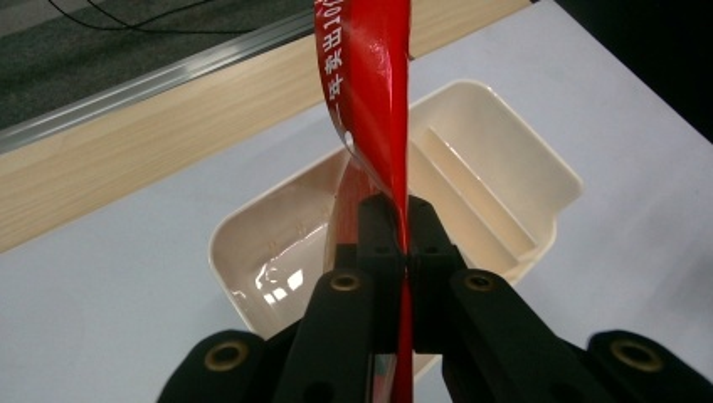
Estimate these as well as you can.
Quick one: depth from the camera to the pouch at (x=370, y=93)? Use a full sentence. The pouch at (x=370, y=93) is at a depth of 9.3cm.
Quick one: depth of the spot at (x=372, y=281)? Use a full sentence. The spot at (x=372, y=281) is at a depth of 7.2cm.
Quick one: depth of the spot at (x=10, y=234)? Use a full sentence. The spot at (x=10, y=234) is at a depth of 29.2cm.
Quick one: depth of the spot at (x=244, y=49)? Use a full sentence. The spot at (x=244, y=49) is at a depth of 116.6cm.
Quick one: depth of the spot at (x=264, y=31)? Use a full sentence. The spot at (x=264, y=31) is at a depth of 122.8cm.
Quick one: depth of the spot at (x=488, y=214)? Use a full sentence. The spot at (x=488, y=214) is at a depth of 32.6cm.
